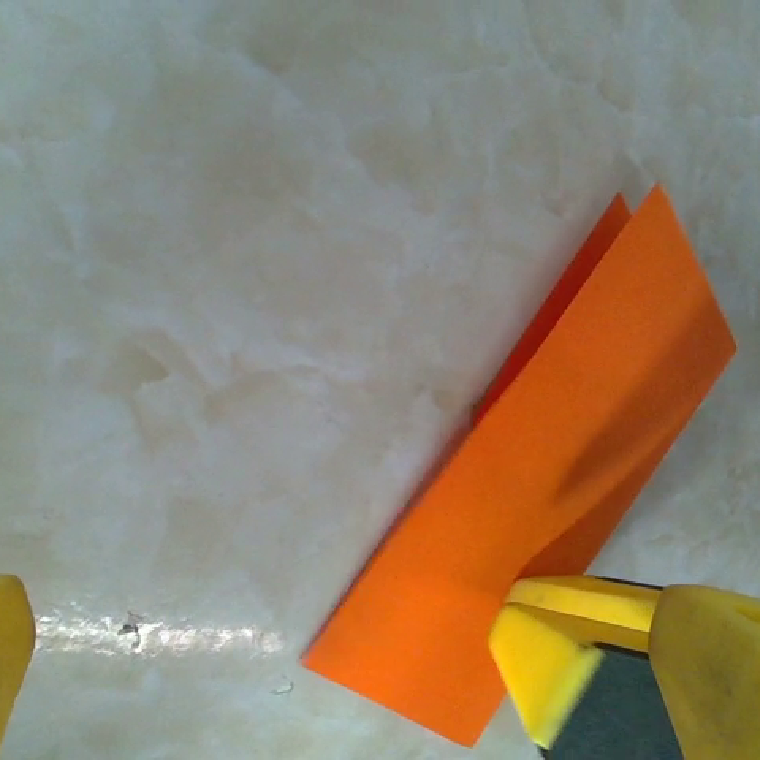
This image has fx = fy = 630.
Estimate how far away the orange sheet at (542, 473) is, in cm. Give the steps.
Real size ≈ 20.9 cm
Endpoints: (385, 704), (693, 253)
Apparent size = √((693 − 385)² + (704 − 253)²) = 546 px
Distance = focal length × real size / apparent size = 630 × 20.9 / 546 = 24.1 cm
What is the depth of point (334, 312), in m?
0.17
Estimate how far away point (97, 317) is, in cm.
14.1
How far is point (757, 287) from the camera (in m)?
0.29
